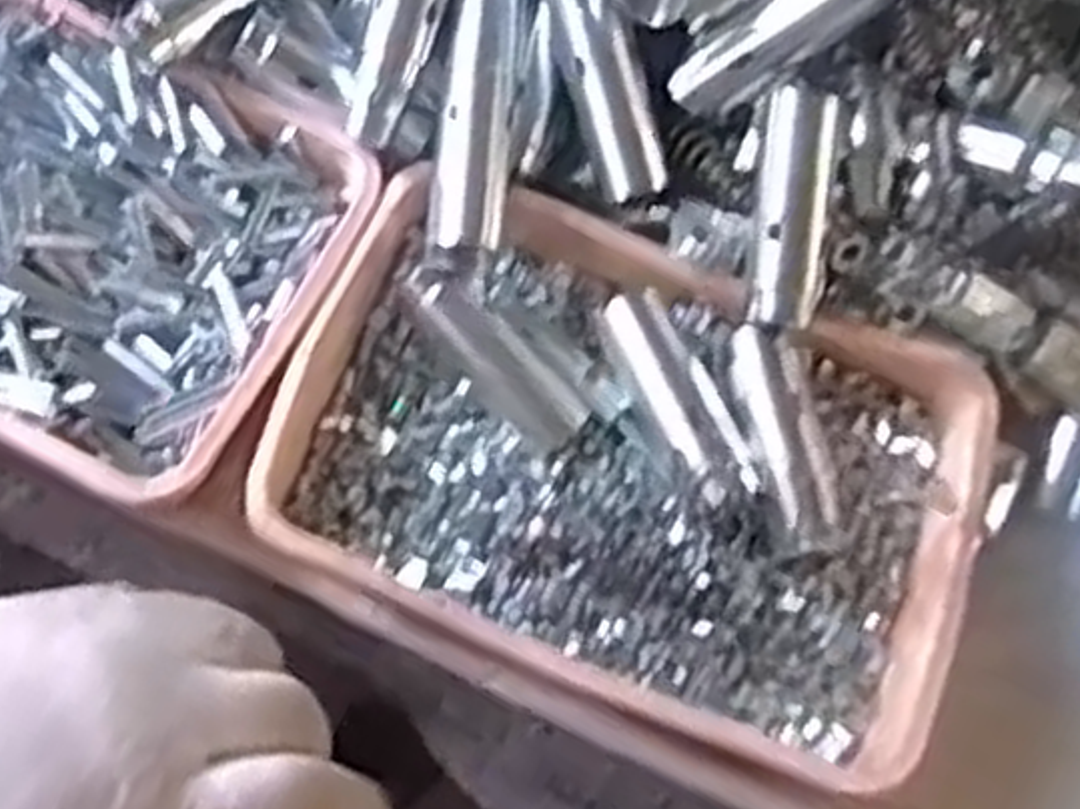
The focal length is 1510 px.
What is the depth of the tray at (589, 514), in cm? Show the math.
Endpoints: (293, 357), (965, 609)
True size ≈ 21.8 cm
Size in the image = √((965 − 293)² + (609 − 357)²) = 718 px
Distance from the camera = focal length × true size ÷ size in the image = 1510 × 21.8 ÷ 718 = 45.8 cm
